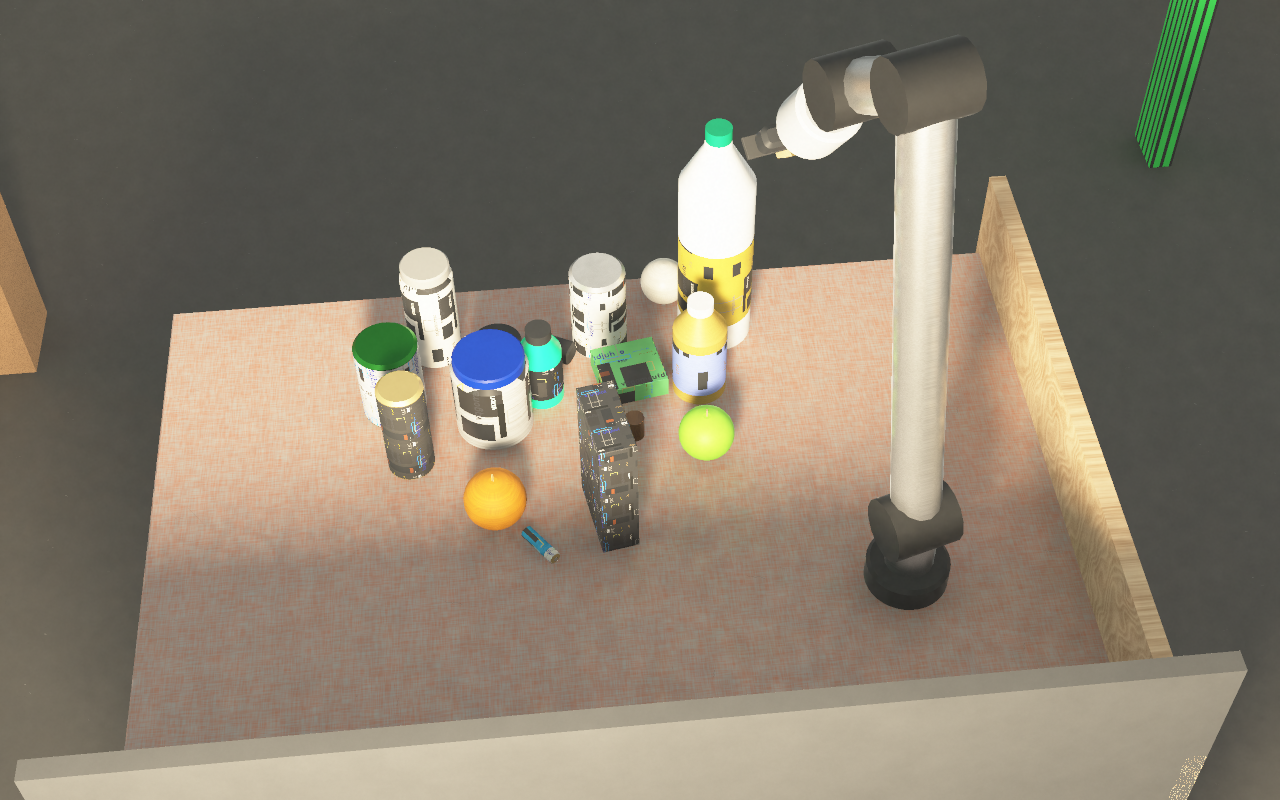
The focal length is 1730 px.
The 3D distance between the cylinder at x=636, y=424 and the battery at x=540, y=544 comes to 0.2 m.
Seen from the camera, the cylinder at x=636, y=424 lies at a depth of 2.0 m.
Out of the surface at x=50, y=205 and the bottle at x=699, y=351, closest to the camera is the bottle at x=699, y=351.
Along the camera's viewing axis, the can at x=597, y=302 is 2.0 m out.
From the lens, the battery at x=540, y=544 is about 1.9 m away.
Measured in 3D, the distance from the bottle at x=699, y=351 to the surface at x=187, y=796 is 0.8 m.
